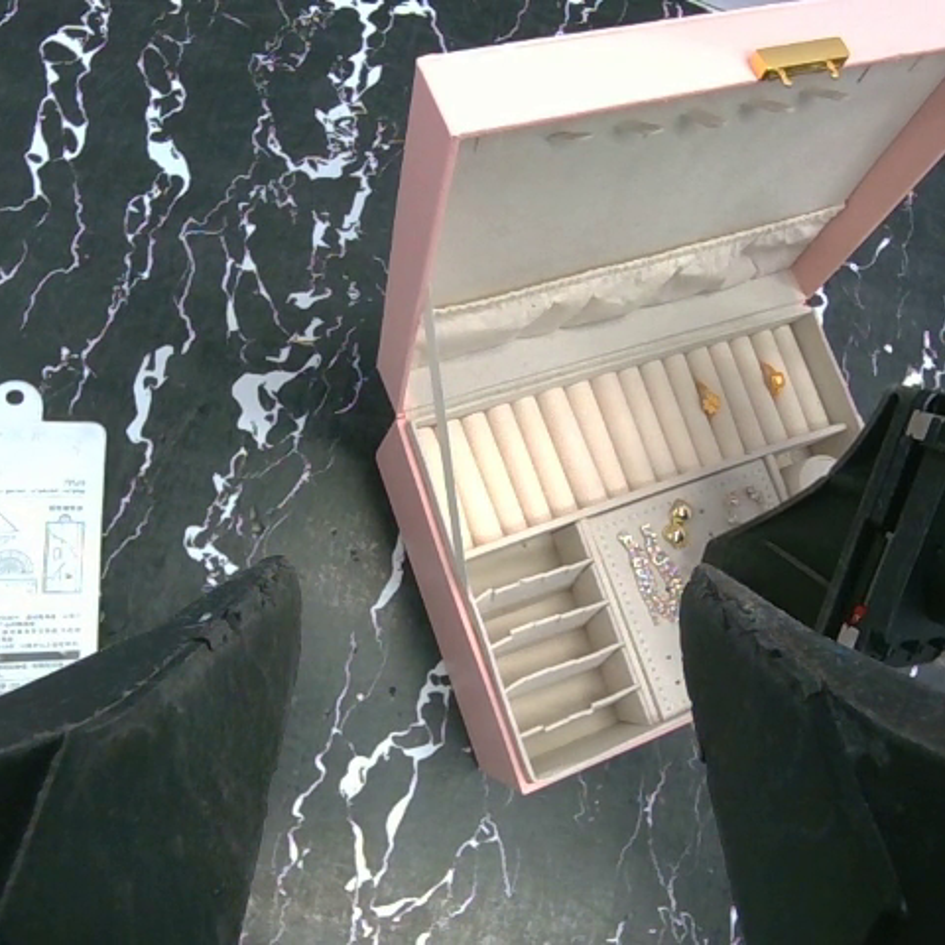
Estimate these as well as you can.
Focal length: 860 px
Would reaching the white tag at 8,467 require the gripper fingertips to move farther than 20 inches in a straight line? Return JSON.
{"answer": false}
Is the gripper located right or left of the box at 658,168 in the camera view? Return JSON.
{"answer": "left"}
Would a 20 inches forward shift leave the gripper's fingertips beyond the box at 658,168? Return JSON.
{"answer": true}
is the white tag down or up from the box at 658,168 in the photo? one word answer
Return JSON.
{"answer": "down"}
